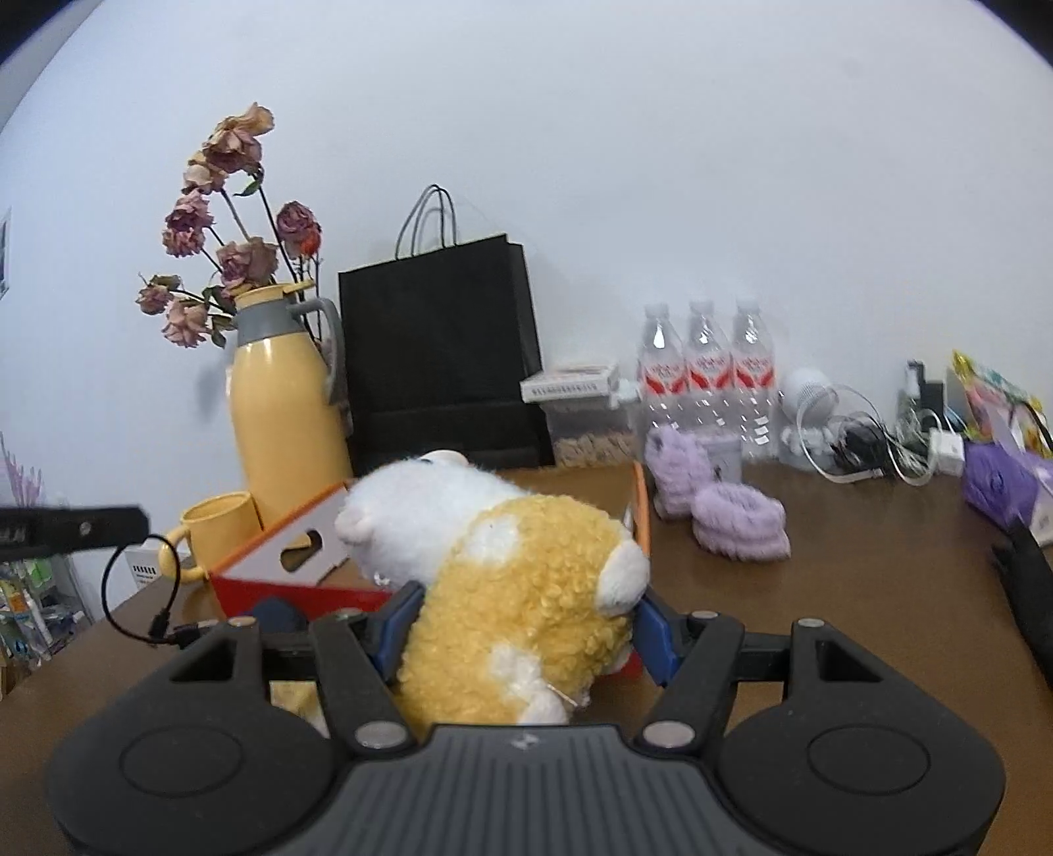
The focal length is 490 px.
Prompt: left or right: which way must the yellow mug shift to be centred horizontally in the frame?
Response: Right.

Prompt: Which is it in the photo: is the white-and-yellow plush toy to the left or to the right of the yellow mug?
Response: Right.

Prompt: Locate the purple knitted cloth near (674, 455) first; is the yellow mug on its left or right side in the image?
Response: Left.

